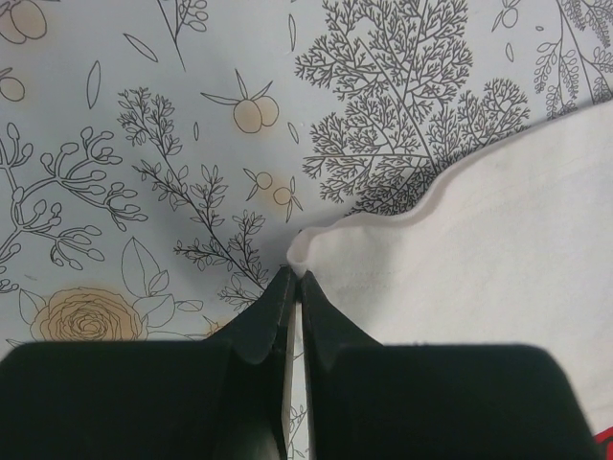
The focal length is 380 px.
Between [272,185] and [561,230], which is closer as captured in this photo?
[272,185]

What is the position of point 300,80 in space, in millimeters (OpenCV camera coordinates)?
(0, -50, 122)

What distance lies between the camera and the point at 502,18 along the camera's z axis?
12.4cm

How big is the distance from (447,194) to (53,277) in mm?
150

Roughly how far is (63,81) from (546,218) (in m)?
0.187

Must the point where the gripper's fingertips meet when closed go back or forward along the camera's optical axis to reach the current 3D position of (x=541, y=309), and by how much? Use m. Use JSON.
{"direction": "forward", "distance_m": 0.032}

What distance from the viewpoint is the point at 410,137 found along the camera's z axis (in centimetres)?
13.6

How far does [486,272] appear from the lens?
0.540 ft

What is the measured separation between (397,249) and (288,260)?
1.68 inches

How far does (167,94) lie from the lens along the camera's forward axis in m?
0.117

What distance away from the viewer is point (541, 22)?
12.6cm

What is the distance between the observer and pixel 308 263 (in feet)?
0.475

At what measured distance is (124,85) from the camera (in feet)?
0.376

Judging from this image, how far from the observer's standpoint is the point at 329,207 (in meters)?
0.143

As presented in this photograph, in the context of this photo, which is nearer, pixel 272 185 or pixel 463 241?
pixel 272 185

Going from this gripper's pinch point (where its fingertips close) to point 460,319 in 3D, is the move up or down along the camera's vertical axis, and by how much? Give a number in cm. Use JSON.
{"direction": "down", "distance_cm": 2.2}

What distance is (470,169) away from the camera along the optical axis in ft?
0.463

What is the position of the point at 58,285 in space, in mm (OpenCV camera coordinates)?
(-89, 19, 138)

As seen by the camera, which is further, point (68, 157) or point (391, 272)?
point (391, 272)

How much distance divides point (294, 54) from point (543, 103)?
0.312 ft

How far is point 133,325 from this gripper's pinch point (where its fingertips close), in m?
0.068

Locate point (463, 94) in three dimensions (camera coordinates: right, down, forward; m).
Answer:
(0.058, -0.049, 0.132)

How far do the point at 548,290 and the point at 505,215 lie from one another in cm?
5.4

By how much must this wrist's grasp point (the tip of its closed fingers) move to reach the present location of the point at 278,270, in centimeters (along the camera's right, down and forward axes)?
(-0.7, -0.3, 0.1)

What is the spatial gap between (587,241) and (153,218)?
186mm
